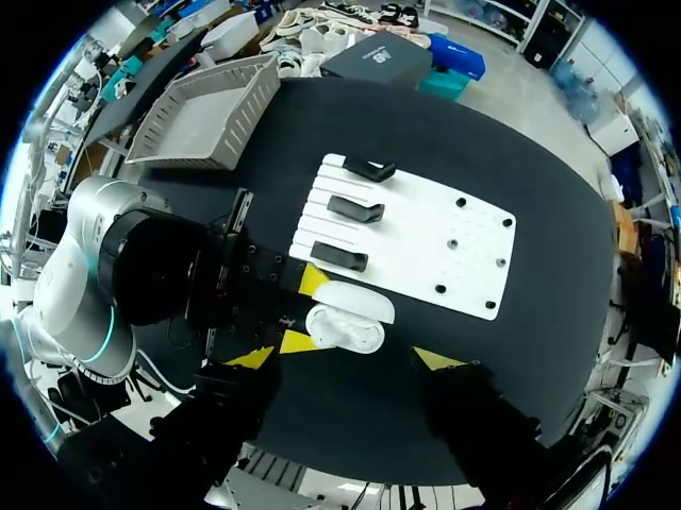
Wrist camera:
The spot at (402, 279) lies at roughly 27.4 centimetres from the camera.
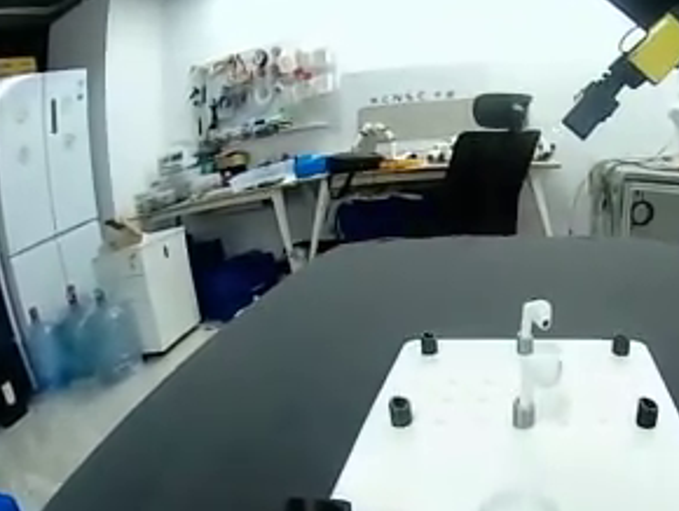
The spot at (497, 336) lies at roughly 33.2 centimetres from the camera.
